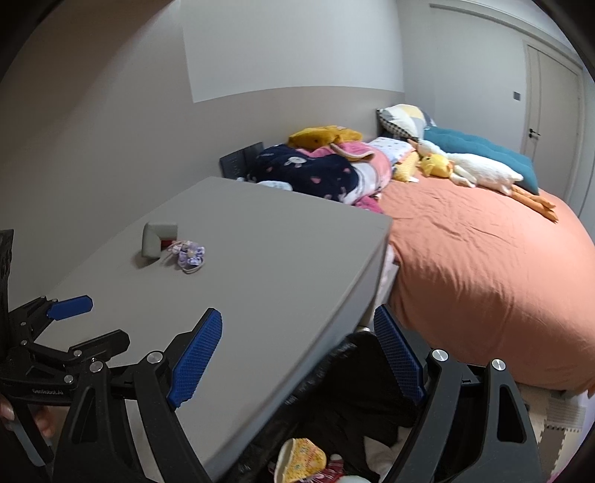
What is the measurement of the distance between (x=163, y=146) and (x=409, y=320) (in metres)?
0.95

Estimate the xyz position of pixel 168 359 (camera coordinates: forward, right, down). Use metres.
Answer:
(0.071, -0.050, 0.043)

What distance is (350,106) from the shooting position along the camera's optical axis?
1.07m

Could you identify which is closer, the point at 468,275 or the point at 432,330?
the point at 468,275

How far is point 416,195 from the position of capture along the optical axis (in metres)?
0.96

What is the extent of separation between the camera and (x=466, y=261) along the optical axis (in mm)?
625

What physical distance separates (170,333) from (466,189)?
139.9 centimetres

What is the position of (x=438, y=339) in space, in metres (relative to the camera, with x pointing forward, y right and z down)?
(0.694, 0.530, 0.337)

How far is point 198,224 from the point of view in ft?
1.26

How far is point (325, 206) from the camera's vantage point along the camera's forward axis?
0.38 meters

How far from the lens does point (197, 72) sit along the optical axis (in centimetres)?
40.8

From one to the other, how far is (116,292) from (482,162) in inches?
68.04

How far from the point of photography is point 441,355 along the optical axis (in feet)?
0.23

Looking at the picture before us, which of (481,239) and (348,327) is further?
(481,239)

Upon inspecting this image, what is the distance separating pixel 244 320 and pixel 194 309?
0.07 m

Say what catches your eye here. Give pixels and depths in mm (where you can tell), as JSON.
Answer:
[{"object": "mustard plush", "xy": [324, 136], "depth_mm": 690}, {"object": "teal cushion", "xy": [483, 147]}, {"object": "bed", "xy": [483, 260], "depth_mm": 611}, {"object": "door", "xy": [550, 123]}, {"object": "small yellow plush", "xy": [435, 165], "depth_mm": 1083}, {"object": "navy blanket", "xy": [312, 171], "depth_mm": 531}]

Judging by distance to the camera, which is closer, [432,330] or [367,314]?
[367,314]

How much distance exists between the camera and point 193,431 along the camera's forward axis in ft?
0.44
